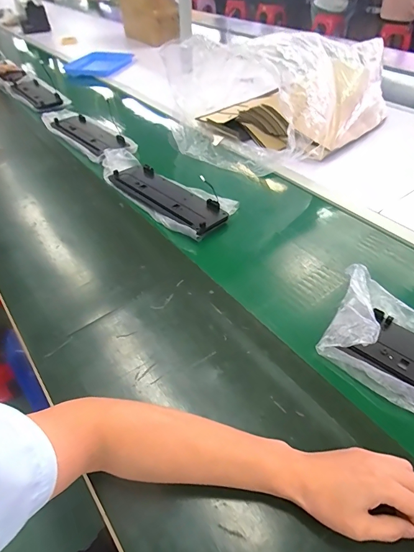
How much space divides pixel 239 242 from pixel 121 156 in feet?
1.402

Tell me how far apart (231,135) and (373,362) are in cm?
84.0

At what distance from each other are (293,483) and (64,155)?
1005mm

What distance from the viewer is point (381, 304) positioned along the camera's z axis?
1.989ft

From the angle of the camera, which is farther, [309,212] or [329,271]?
[309,212]

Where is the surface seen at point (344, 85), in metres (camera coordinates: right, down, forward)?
(0.406, -0.561, 1.021)

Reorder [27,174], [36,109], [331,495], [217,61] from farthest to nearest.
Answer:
[36,109], [217,61], [27,174], [331,495]

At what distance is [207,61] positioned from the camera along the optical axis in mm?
1074

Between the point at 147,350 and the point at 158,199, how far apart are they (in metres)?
0.434

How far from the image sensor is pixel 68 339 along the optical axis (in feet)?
1.910

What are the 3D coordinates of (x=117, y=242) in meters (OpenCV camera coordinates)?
(-0.192, -0.072, 0.747)

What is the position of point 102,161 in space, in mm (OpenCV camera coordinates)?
(-291, -321, 969)

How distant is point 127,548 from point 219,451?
0.465 ft

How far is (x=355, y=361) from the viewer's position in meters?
0.524

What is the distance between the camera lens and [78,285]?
667 millimetres

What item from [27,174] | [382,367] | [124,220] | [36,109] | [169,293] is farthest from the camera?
[36,109]

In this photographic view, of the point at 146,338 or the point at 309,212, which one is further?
the point at 309,212

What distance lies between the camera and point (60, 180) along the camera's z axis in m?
0.953

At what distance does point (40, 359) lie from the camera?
54.9 cm

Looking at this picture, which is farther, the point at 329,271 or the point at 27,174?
the point at 27,174

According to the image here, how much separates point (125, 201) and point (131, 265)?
240 mm

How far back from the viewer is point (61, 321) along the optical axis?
605 mm

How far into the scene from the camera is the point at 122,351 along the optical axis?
1.848ft
